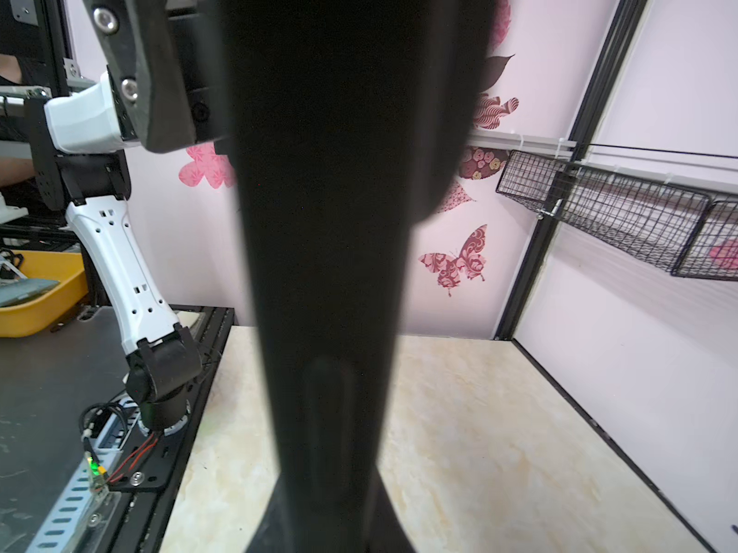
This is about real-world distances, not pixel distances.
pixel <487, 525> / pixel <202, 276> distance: 0.683 m.
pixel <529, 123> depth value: 0.714 m.
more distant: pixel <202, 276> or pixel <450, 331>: Pixel <450, 331>.
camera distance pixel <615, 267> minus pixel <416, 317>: -0.178 m.
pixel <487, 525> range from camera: 0.447 m.
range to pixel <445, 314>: 0.879 m.
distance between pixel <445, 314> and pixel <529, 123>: 0.463 m.
